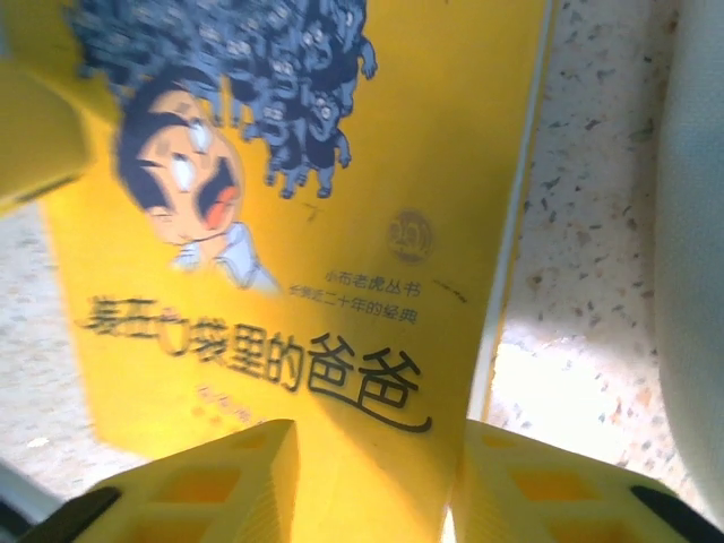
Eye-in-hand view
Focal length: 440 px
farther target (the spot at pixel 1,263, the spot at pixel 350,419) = spot at pixel 1,263
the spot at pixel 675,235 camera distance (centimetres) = 8.6
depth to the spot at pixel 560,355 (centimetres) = 11.4
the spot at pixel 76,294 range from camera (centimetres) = 14.8
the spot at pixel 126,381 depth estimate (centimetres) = 15.2
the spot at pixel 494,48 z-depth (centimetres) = 8.7
